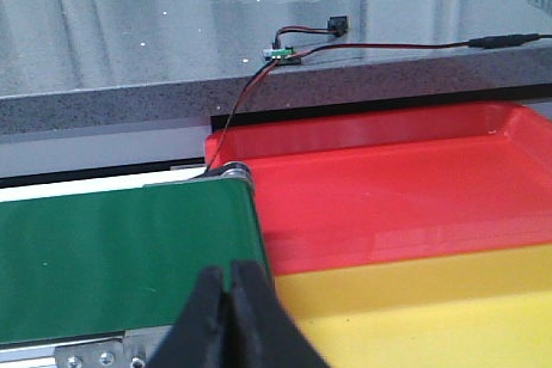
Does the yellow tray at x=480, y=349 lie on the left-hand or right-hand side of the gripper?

right

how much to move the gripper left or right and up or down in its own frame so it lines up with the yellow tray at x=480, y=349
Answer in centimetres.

right 14.7, then down 16.1

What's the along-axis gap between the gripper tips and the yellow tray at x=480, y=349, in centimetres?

18.8

